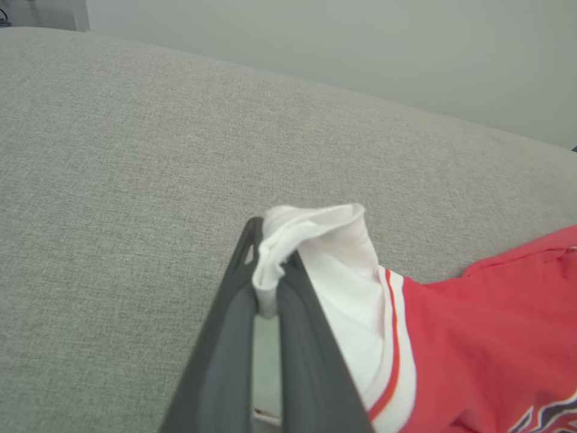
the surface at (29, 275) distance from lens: 0.140 m
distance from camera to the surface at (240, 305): 0.068 m
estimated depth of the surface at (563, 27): 0.517 m
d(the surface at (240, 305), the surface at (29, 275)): 0.146 m
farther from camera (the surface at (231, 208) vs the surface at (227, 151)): the surface at (227, 151)
